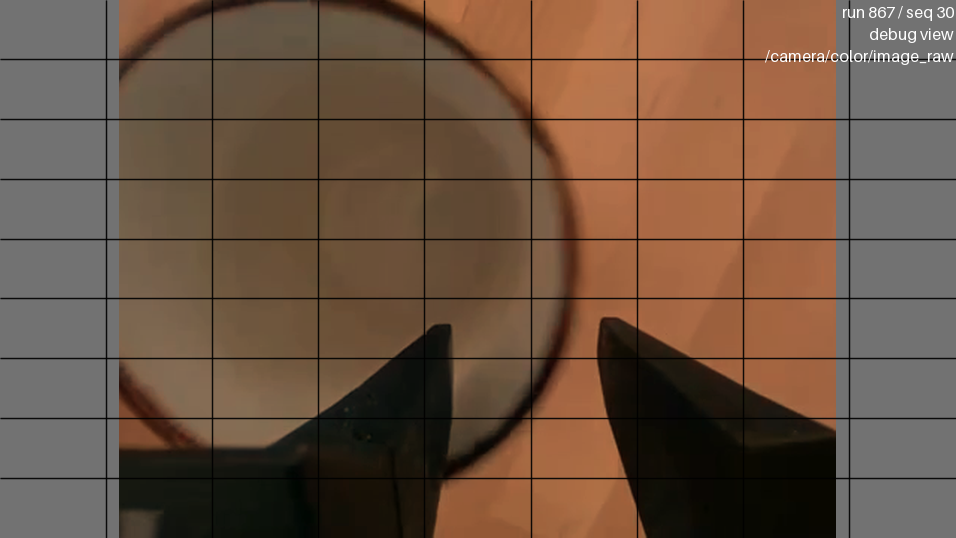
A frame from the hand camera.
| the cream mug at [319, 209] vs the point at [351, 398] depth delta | 127 mm |
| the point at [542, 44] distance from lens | 189 mm |
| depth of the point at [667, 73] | 190 mm |
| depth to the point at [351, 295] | 203 mm |
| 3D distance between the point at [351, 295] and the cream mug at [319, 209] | 37 mm |
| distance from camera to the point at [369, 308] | 204 mm |
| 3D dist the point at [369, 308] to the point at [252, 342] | 50 mm |
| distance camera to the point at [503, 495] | 216 mm |
